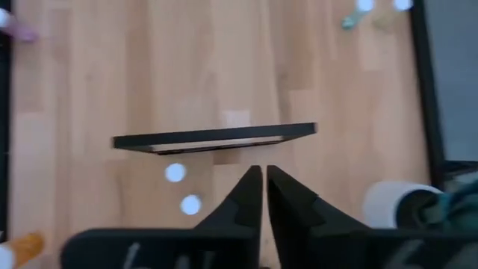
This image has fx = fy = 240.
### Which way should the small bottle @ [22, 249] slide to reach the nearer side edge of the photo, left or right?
left

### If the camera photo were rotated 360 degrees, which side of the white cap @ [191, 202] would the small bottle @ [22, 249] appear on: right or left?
left

